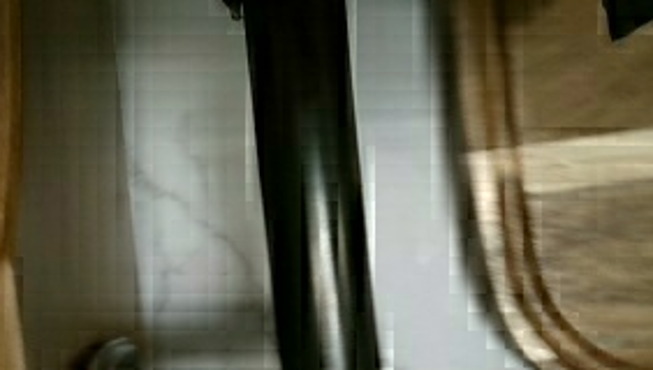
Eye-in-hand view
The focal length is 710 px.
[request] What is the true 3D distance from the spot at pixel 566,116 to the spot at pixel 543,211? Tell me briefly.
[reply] 2.9cm or so.
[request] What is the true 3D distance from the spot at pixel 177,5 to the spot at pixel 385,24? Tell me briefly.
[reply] 6.6cm or so.
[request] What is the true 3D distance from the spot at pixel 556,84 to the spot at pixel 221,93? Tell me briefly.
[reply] 10.2cm or so.
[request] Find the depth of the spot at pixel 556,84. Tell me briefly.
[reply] 21.5cm or so.
